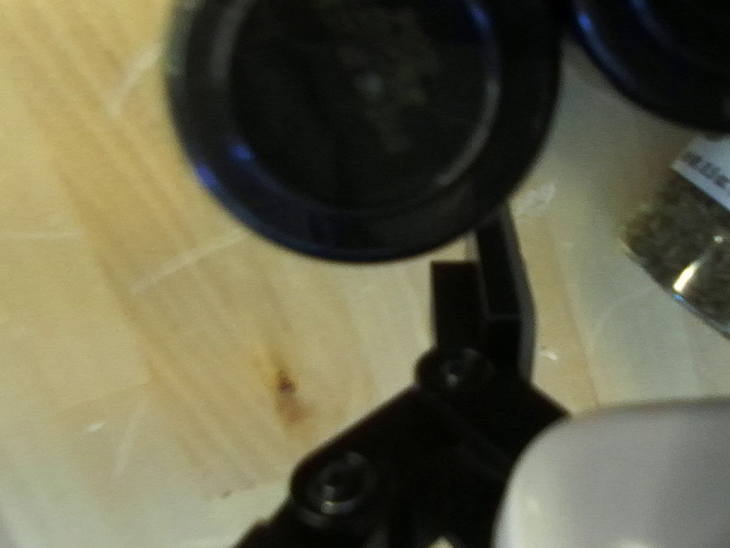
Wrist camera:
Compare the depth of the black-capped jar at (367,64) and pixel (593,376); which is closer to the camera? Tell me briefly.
the black-capped jar at (367,64)
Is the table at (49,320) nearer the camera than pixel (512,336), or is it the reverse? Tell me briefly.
Pixel (512,336).
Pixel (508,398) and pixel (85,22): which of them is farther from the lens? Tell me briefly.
Pixel (85,22).
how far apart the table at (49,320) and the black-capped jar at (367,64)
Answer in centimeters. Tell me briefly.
16.1 cm
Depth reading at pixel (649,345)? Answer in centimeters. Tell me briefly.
It's roughly 21.7 cm from the lens.
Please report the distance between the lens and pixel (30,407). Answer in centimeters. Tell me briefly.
Close to 22.7 cm.
